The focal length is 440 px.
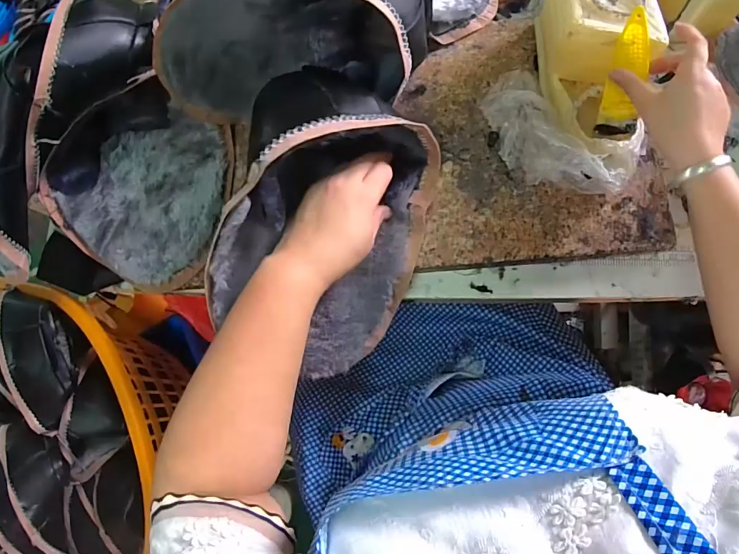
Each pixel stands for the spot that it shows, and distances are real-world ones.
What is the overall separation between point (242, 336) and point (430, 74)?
1.106 feet

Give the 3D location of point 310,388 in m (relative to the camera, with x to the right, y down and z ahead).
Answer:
(-0.086, 0.153, 0.594)

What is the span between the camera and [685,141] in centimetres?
26.2

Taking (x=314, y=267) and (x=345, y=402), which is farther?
(x=345, y=402)

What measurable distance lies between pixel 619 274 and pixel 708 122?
0.196 meters

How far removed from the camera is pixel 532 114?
1.215 ft

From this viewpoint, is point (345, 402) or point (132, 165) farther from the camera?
point (345, 402)

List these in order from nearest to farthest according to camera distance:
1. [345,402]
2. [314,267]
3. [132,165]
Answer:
[314,267], [132,165], [345,402]

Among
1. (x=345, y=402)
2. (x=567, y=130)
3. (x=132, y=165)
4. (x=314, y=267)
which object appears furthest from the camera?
(x=345, y=402)

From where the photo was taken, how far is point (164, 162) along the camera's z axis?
0.446 meters

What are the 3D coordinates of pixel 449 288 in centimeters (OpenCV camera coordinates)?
(7.9, 1.1, 43.0)

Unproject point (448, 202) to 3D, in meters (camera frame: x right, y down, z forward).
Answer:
(0.075, -0.071, 0.414)

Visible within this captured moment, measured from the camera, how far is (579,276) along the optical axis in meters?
0.411

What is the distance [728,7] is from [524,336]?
1.773 ft

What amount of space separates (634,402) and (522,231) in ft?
0.684

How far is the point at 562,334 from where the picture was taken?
0.515m

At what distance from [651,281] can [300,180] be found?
0.373 metres

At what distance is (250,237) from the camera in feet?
1.137

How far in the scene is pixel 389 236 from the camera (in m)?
0.402

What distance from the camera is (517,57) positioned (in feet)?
1.427

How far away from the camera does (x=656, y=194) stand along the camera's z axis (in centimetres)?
38.1

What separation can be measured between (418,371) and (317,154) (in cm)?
30.6

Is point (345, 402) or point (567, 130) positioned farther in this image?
point (345, 402)
